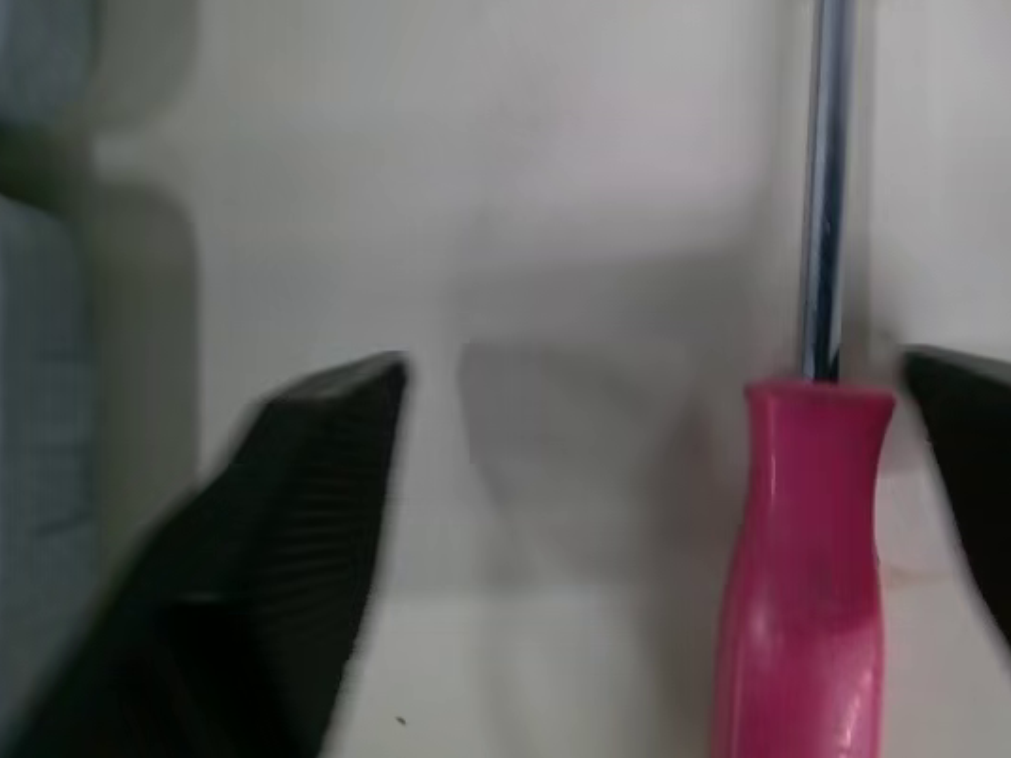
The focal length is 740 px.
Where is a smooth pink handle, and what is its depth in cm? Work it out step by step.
Pixel: (802, 623)
Edge pixels: (730, 572), (877, 579)
Span in the image = √((877 - 730)² + (579 - 572)²) = 147 px
Actual span ≈ 1.8 cm
Depth = focal length × actual span / span in the image = 740 × 1.8 / 147 = 9.1 cm
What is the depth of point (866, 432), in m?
0.088
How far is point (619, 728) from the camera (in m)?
0.106
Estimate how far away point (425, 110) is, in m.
0.111
